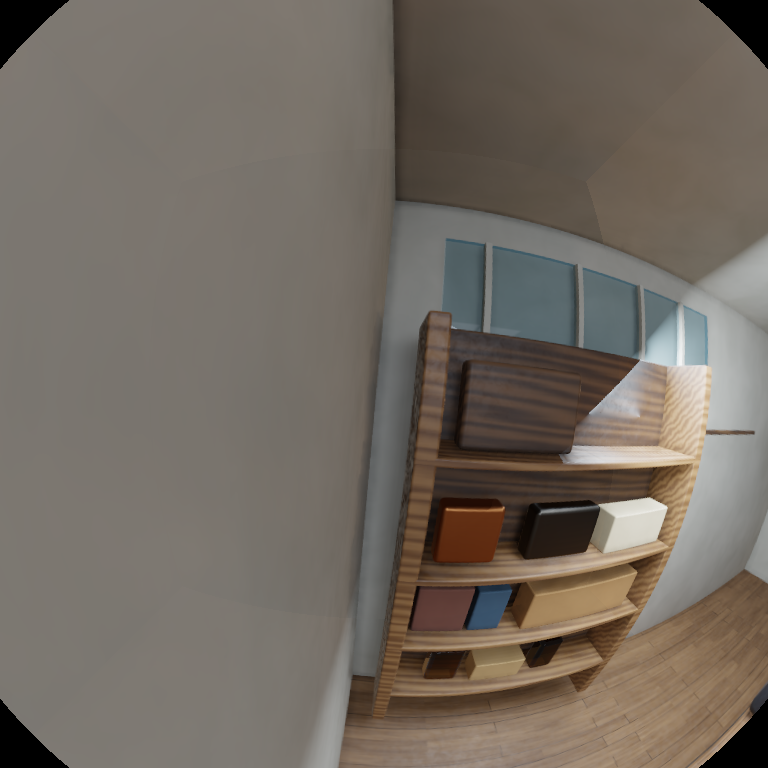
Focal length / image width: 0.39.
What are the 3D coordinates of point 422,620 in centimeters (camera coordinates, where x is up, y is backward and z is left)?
(-98.1, -96.5, -16.0)

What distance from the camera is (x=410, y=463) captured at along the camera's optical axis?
0.937 m

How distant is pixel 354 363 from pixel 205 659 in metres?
0.467

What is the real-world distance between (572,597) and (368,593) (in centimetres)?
104.4

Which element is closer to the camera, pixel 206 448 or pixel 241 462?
pixel 206 448

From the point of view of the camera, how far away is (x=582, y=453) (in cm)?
94.9

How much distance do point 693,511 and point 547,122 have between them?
8.835 ft

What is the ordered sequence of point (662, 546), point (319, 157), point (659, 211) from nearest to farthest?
point (319, 157) → point (659, 211) → point (662, 546)

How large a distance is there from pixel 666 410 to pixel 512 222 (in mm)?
1250

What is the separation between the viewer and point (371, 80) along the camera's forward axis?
27.9 cm

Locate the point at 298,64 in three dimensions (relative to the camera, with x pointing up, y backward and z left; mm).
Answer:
(185, -96, 49)

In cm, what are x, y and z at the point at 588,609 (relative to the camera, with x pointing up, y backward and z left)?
(-109.0, -91.0, -98.9)

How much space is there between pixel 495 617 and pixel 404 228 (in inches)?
71.15

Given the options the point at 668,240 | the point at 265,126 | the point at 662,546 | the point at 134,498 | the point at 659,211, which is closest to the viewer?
the point at 134,498

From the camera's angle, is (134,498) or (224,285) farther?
(224,285)

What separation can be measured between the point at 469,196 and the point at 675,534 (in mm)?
1903

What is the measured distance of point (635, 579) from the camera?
0.946 meters

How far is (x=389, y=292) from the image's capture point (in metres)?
1.285

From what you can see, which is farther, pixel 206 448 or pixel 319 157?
pixel 319 157

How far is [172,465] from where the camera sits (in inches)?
3.13

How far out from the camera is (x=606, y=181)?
2.449 feet

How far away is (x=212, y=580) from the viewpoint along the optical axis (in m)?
0.096

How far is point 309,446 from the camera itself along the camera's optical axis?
0.261m
